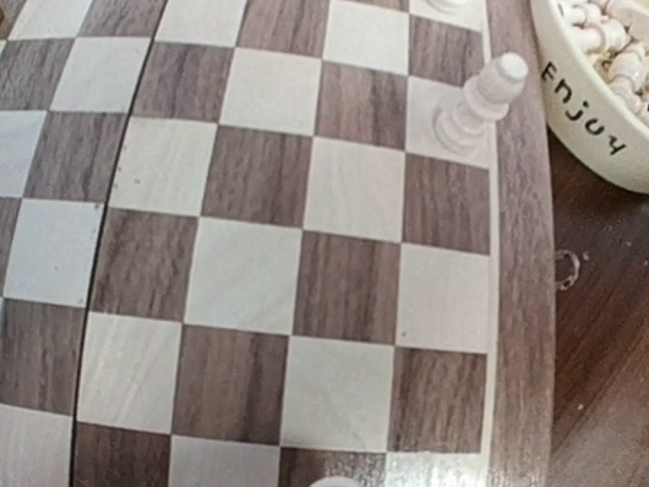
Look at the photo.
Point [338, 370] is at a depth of 13 centimetres.
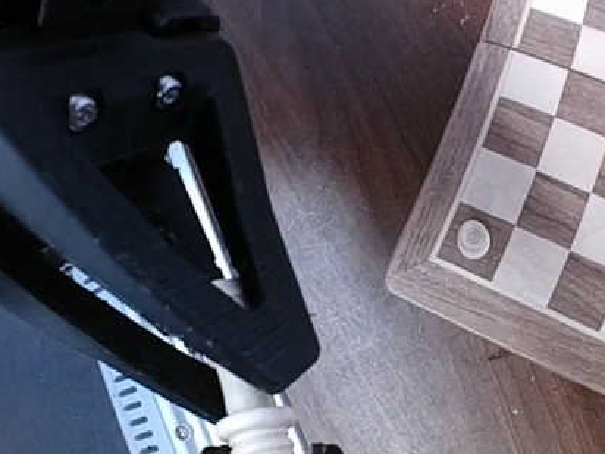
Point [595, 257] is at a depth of 21 centimetres.
